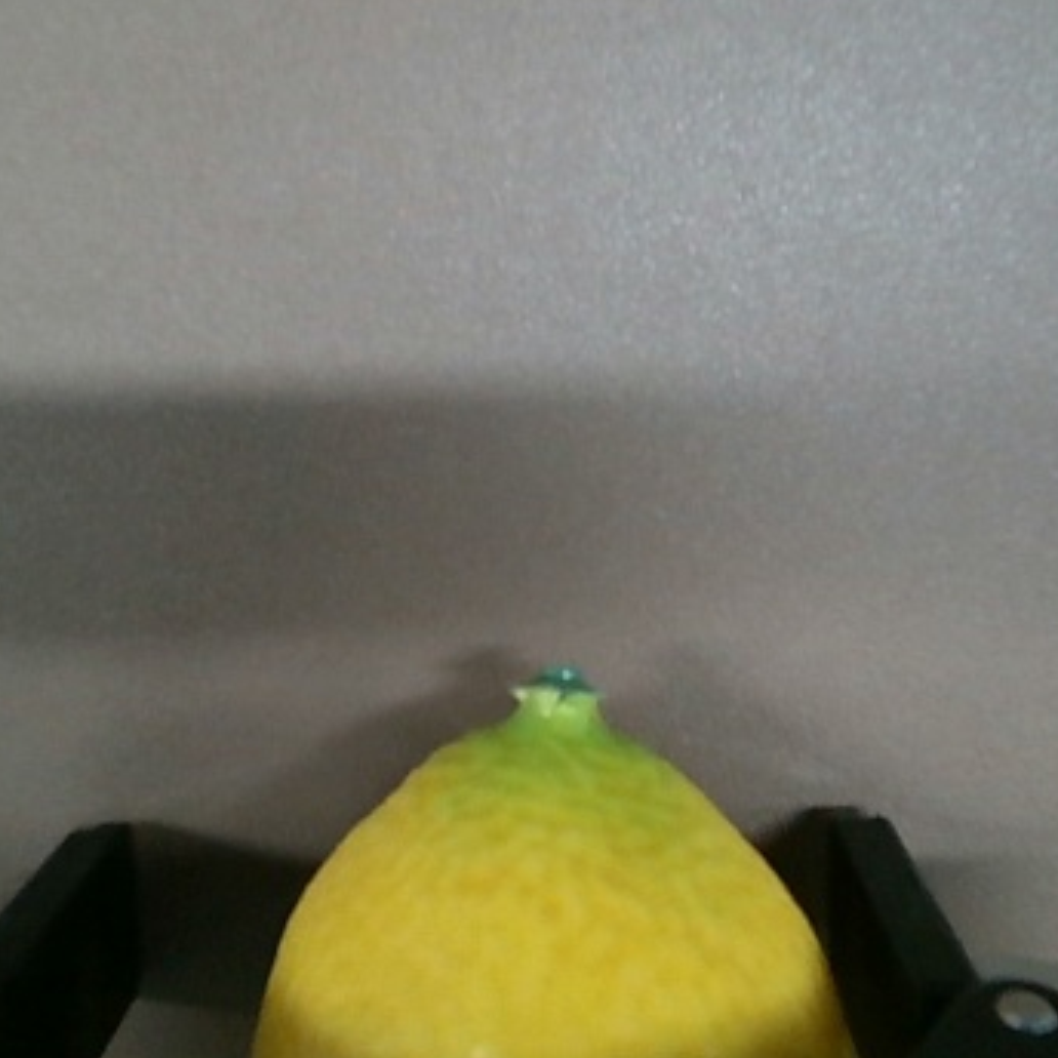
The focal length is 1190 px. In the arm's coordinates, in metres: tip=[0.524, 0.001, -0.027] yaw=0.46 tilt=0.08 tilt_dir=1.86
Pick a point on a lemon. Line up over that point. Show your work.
Lemon: pixel (552, 958)
Going straight down, the gripper lands at: (485, 840)
Error right in the image ≈ 0.009 m
Error up in the image ≈ 0.014 m (measured in the arm's xy plane; from this camera angle, the point appears below the landing spot)
Image right, in the arm's axes = (cos(yaw), sin(yaw)) = (cos(0.46), sin(0.46)) = (0.896, 0.444)
Image up, in the arm's axes = (-sin(yaw), cos(yaw)) = (-0.444, 0.896)
Move = error right × image right + error up × image up = 0.009 × (0.896, 0.444) + 0.014 × (-0.444, 0.896) = (0.002, 0.017) m
Goal = tip + move = (0.524, 0.001) + (0.002, 0.017) = (0.526, 0.018) m
Length of the move = √(0.002² + 0.017²) = 0.017 m
Already lined up (within 0.02 m)? 0.017 < 0.02, so yes
